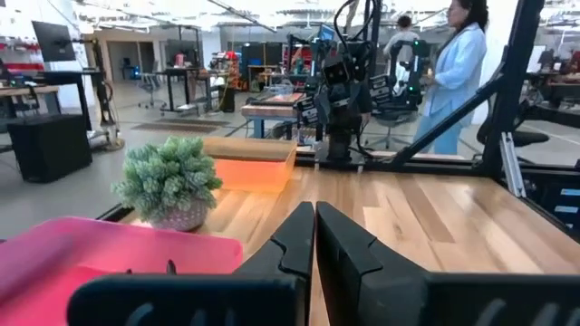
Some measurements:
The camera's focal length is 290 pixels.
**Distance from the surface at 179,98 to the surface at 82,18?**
Approximately 5.8 ft.

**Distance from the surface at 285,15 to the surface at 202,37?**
Approximately 4.8 ft.

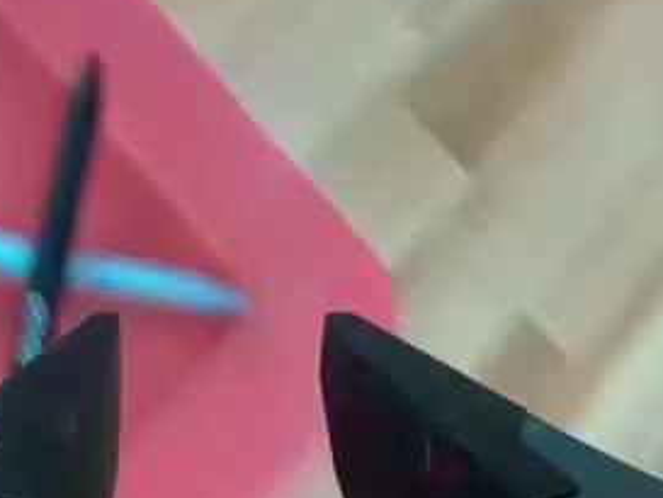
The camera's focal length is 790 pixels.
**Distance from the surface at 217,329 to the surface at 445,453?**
Approximately 0.5 ft.

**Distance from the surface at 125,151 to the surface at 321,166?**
Approximately 0.2 ft.

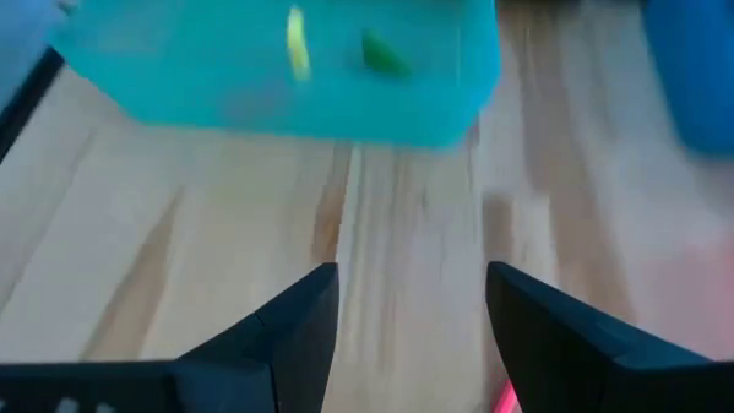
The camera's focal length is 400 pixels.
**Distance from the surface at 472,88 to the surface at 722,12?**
Approximately 0.6 ft.

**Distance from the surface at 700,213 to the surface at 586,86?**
Approximately 0.4 ft.

